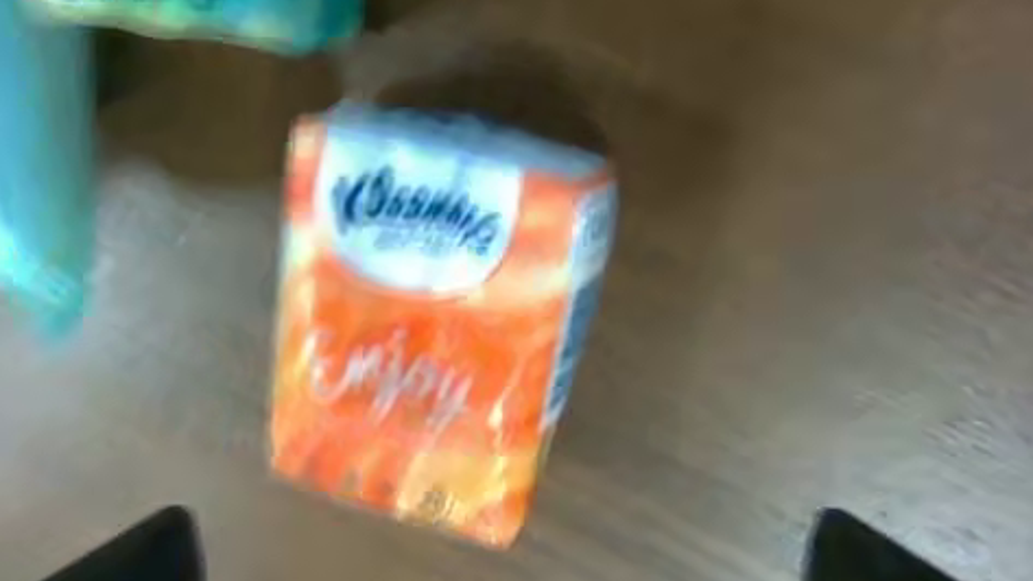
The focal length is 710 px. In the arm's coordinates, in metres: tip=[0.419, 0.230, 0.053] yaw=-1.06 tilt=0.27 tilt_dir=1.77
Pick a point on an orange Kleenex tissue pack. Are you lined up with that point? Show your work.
Orange Kleenex tissue pack: pixel (437, 324)
Spot straight below the gripper: (544, 423)
Offset right in the picture ≈ -0.018 m
Offset up in the picture ≈ 0.018 m
Picture right, in the arm's axes = (cos(yaw), sin(yaw)) = (cos(-1.06), sin(-1.06)) = (0.489, -0.872)
Picture up, in the arm's axes = (-sin(yaw), cos(yaw)) = (0.872, 0.489)
Move = offset right × picture right + offset up × picture up = -0.018 × (0.489, -0.872) + 0.018 × (0.872, 0.489) = (0.007, 0.024) m
Target = tip + move = (0.419, 0.230) + (0.007, 0.024) = (0.426, 0.254) m
Distance to move = √(0.007² + 0.024²) = 0.025 m
Lined up (within 0.02 m)? 0.025 ≥ 0.02, so no
